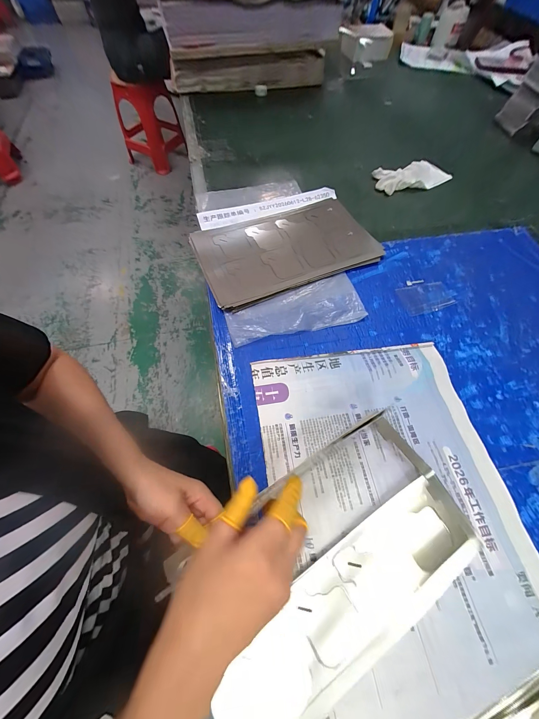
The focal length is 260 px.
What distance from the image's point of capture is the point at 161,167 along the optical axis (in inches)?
74.64

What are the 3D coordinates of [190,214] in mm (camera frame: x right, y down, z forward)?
(-536, -980, 1742)

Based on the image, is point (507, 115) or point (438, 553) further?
point (507, 115)

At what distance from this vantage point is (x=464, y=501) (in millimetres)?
296

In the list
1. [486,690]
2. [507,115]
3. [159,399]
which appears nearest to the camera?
[486,690]

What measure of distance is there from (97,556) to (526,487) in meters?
0.485

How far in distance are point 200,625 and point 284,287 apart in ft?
1.295

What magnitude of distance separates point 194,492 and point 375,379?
27.1 centimetres

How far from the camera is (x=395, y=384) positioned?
357 mm

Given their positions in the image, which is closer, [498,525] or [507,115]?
[498,525]

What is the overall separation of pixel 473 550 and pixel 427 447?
107mm

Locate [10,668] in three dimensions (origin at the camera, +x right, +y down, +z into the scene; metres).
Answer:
(-0.139, 0.166, 0.138)

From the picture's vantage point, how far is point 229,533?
0.664ft

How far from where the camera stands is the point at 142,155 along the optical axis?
1.872 meters

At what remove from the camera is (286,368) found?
366 mm

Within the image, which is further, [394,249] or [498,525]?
[394,249]

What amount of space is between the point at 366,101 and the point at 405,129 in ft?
0.493

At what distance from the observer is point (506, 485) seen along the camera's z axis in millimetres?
309

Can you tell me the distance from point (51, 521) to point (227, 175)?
0.688 metres

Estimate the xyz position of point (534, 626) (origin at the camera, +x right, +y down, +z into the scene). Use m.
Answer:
(0.257, 0.259, 0.250)

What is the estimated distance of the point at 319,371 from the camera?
0.364 m

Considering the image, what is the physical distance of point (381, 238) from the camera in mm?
493

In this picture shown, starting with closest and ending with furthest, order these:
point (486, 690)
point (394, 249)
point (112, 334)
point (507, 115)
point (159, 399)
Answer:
point (486, 690), point (394, 249), point (507, 115), point (159, 399), point (112, 334)
